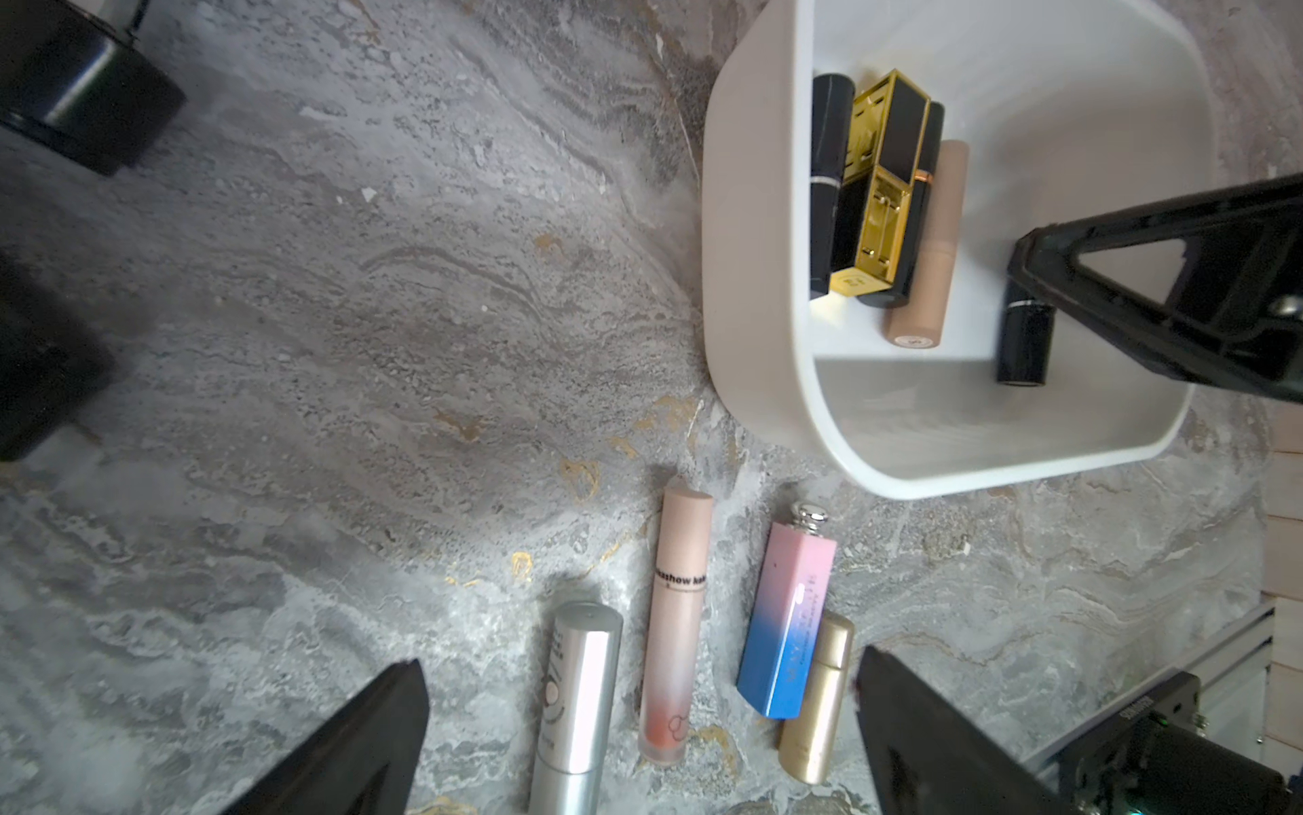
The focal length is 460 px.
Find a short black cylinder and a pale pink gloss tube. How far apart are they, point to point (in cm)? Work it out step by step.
Short black cylinder: pixel (1023, 345), depth: about 23.6 cm
Pale pink gloss tube: pixel (672, 628), depth: about 16.2 cm
Difference in the image plane: about 21.5 cm
Depth difference = 23.6 - 16.2 = 7.4 cm
Straight-line distance = sqrt(difference in the image plane^2 + depth difference^2) = sqrt(21.5^2 + 7.4^2) = 22.7 cm
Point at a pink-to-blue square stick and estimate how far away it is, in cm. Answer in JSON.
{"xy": [786, 620], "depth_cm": 18.0}
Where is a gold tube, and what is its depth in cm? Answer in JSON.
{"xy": [817, 699], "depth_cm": 19.2}
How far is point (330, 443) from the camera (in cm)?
12.9
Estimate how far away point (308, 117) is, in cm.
12.3
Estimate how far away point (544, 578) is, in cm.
15.7
